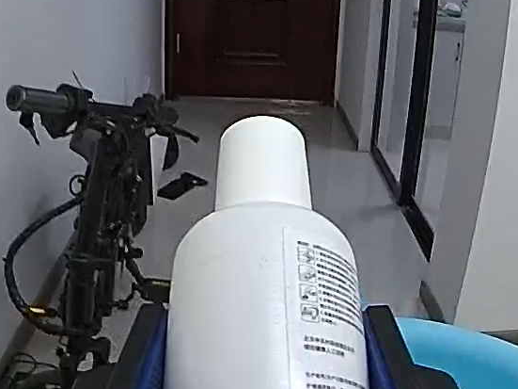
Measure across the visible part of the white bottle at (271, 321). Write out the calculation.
Actual size ~ 3.6 cm
Edge pixels: (168, 321), (362, 321)
Size in pixels = 362 - 168 = 194 px
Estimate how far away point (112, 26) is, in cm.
251.1
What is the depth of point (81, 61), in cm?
206.5
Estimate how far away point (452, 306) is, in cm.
162.4
